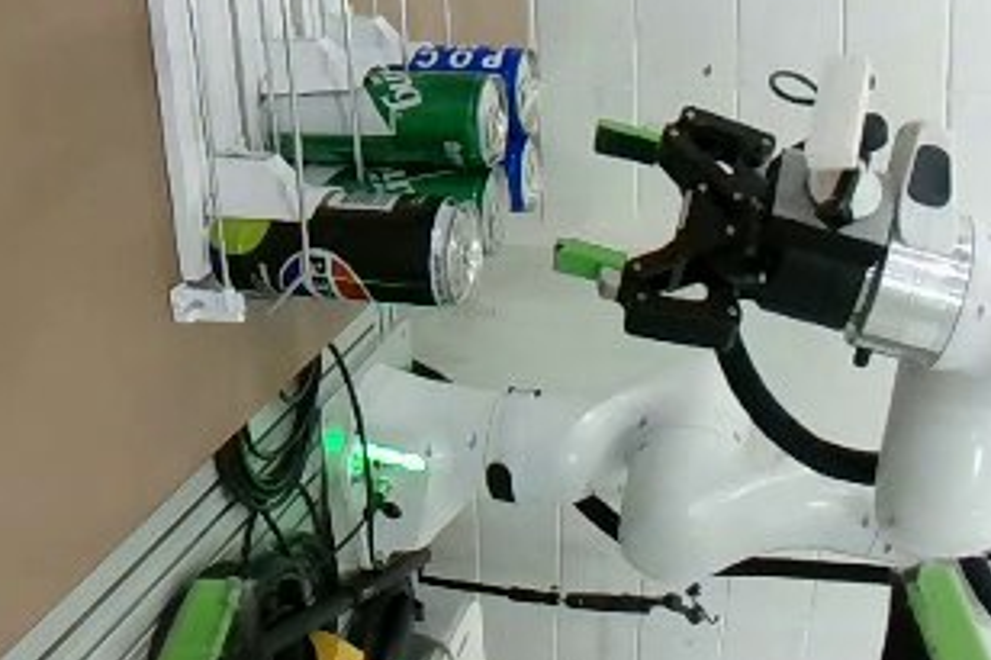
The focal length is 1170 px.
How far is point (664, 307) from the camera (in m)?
0.595
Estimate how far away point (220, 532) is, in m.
0.956
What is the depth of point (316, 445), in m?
1.098
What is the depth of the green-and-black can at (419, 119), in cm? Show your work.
Real size: about 13.0 cm
Edges: (275, 119), (506, 119)
Size in the image = 506 - 275 = 231 px
Distance from the camera = focal length * real size / size in the image = 1170 * 13.0 / 231 = 65.8 cm
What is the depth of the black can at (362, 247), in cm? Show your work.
Real size: about 13.7 cm
Edges: (216, 241), (483, 252)
Size in the image = sqrt((483 - 216)^2 + (252 - 241)^2) = 267 px
Distance from the camera = focal length * real size / size in the image = 1170 * 13.7 / 267 = 60.0 cm
